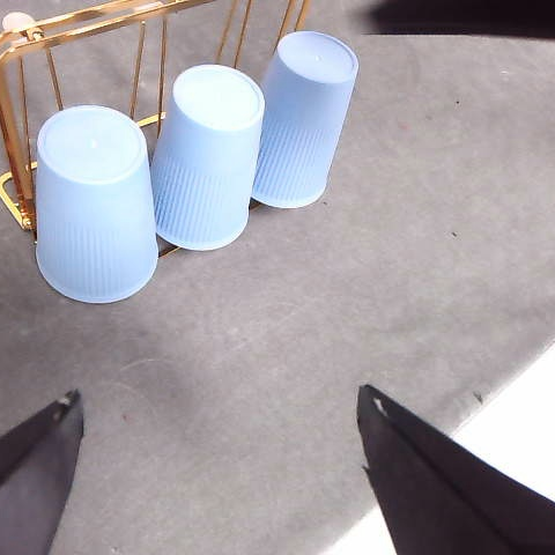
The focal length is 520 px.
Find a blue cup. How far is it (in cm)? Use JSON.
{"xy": [311, 72], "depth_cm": 34.0}
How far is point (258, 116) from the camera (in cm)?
31.8
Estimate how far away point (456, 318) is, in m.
0.46
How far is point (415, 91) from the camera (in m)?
0.59
